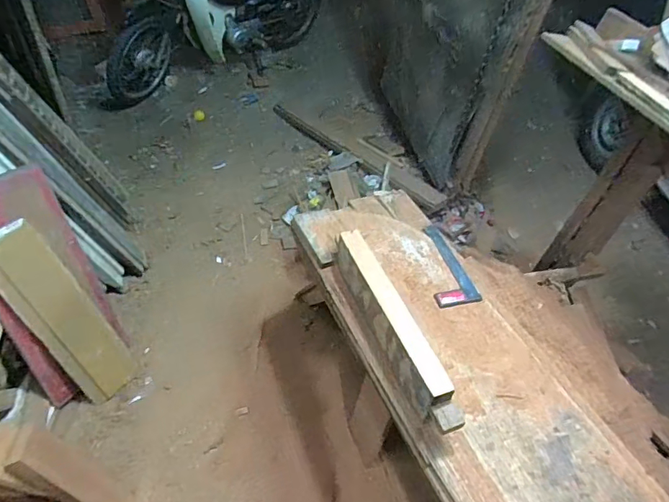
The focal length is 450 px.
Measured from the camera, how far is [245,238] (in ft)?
7.039

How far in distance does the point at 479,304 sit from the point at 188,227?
1473 mm

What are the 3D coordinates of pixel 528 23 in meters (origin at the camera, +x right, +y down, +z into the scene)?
(0.704, -0.825, 1.631)

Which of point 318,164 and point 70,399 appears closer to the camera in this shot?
point 70,399

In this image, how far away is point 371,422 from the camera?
5.023 feet

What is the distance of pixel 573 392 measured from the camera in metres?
1.072

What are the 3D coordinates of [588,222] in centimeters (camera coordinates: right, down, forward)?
(83.6, -9.6, 150.1)

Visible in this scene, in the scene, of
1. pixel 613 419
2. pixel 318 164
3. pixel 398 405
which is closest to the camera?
pixel 398 405

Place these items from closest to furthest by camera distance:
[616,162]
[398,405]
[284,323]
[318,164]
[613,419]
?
1. [398,405]
2. [613,419]
3. [616,162]
4. [284,323]
5. [318,164]

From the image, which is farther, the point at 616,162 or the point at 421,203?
the point at 421,203

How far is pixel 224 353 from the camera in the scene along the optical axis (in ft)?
5.709

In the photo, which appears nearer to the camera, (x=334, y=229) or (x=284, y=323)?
(x=334, y=229)

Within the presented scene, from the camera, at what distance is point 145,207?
7.044 feet

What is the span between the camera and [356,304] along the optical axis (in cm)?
112.6

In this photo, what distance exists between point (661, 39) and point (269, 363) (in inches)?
59.99

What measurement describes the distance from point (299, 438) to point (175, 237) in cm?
109.2

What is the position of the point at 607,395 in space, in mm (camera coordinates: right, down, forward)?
(694, 366, 1171)

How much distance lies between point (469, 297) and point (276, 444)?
0.821 m

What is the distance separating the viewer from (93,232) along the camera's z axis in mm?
1640

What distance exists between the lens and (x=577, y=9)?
143.4cm

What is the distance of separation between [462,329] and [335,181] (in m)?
1.259

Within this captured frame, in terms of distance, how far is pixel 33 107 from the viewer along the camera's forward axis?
1.470 m

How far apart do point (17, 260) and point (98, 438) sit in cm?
62.9
